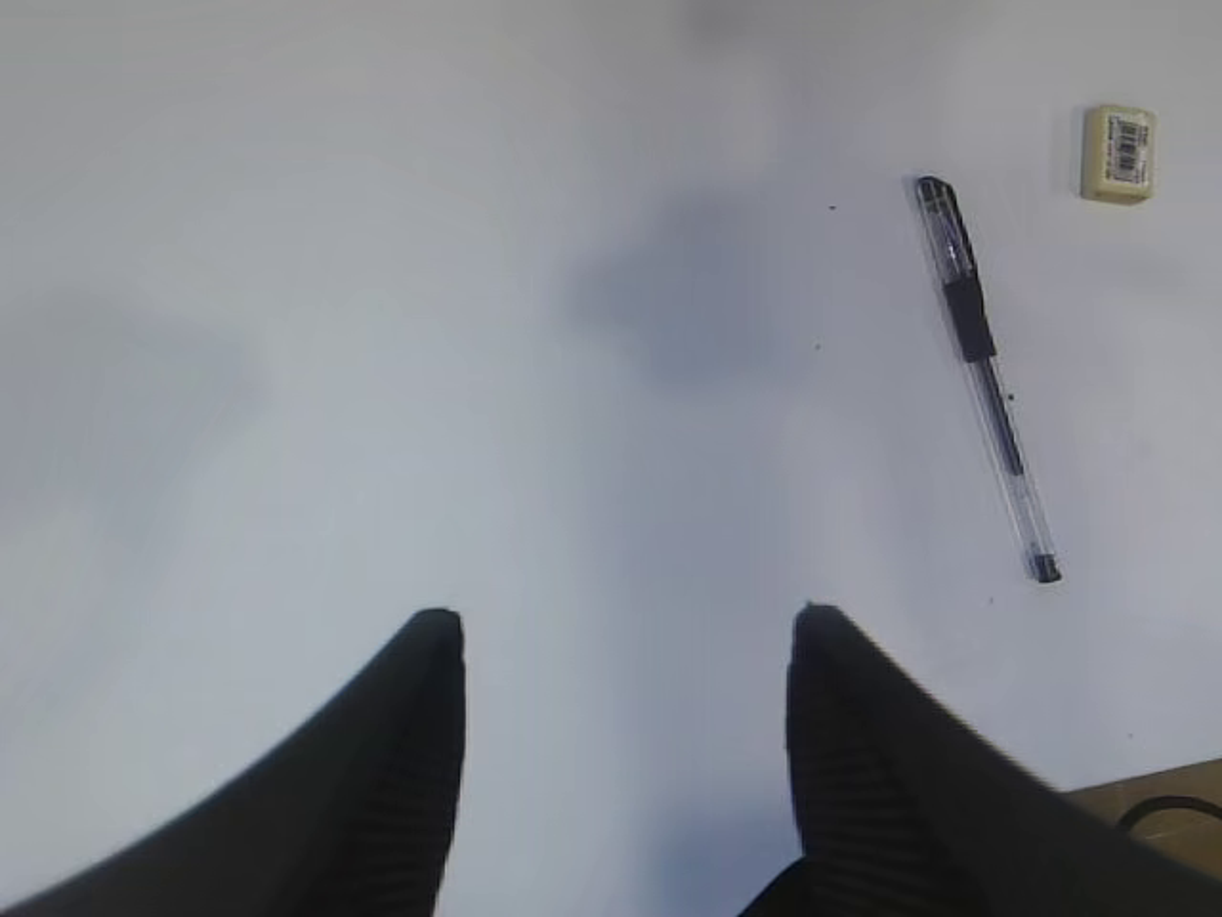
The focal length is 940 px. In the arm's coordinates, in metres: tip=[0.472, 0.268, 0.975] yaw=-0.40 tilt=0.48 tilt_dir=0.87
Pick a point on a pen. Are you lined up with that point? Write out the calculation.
Pen: pixel (982, 375)
Spot straight below the gripper: (529, 570)
Error right in the image ≈ 0.163 m
Error up in the image ≈ 0.070 m
Image right, in the arm's axes = (cos(yaw), sin(yaw)) = (cos(-0.40), sin(-0.40)) = (0.921, -0.389)
Image up, in the arm's axes = (-sin(yaw), cos(yaw)) = (0.389, 0.921)
Move = error right · image right + error up · image up = 0.163 · (0.921, -0.389) + 0.070 · (0.389, 0.921) = (0.177, 0.001) m
Goal = tip + move = (0.472, 0.268) + (0.177, 0.001) = (0.649, 0.269) m
Length of the move = √(0.177² + 0.001²) = 0.177 m
Lined up (within 0.02 m)? 0.177 ≥ 0.02, so no
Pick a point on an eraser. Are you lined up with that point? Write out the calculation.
Eraser: pixel (1116, 151)
Spot straight below the gripper: (529, 570)
Error right in the image ≈ 0.210 m
Error up in the image ≈ 0.152 m
Image right, in the arm's axes = (cos(yaw), sin(yaw)) = (cos(-0.40), sin(-0.40)) = (0.921, -0.389)
Image up, in the arm's axes = (-sin(yaw), cos(yaw)) = (0.389, 0.921)
Move = error right · image right + error up · image up = 0.210 · (0.921, -0.389) + 0.152 · (0.389, 0.921) = (0.253, 0.058) m
Goal = tip + move = (0.472, 0.268) + (0.253, 0.058) = (0.725, 0.326) m
Length of the move = √(0.253² + 0.058²) = 0.260 m
Lined up (within 0.02 m)? 0.260 ≥ 0.02, so no
